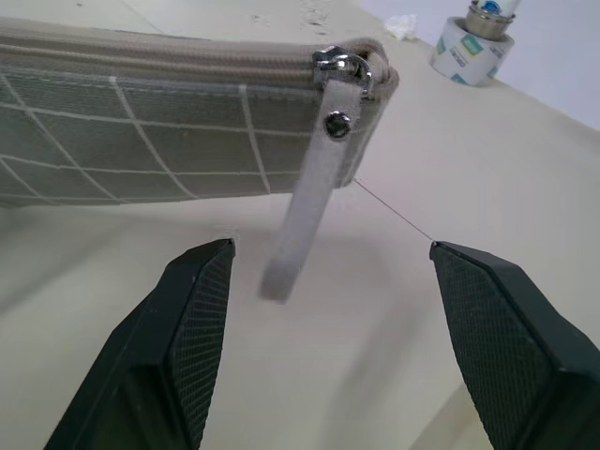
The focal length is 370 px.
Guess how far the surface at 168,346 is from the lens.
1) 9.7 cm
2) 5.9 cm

2

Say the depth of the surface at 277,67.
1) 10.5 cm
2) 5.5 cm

1

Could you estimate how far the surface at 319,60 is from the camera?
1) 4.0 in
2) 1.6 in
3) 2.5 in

1

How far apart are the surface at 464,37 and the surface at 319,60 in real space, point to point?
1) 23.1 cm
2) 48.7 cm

2

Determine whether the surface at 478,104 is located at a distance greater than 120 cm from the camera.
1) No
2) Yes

1

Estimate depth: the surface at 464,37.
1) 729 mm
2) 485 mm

2

